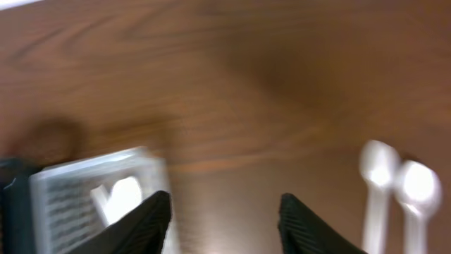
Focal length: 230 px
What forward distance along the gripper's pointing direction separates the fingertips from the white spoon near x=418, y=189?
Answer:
0.168 m
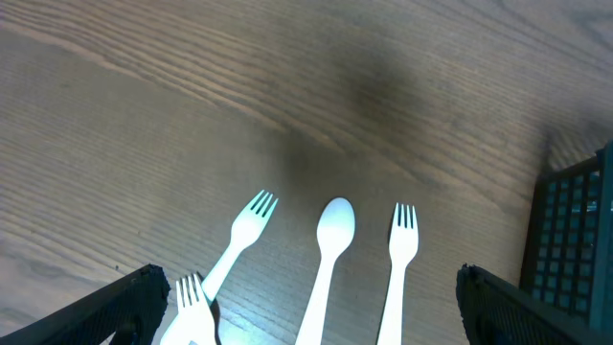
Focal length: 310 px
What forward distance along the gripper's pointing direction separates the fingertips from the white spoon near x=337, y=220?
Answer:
0.164 m
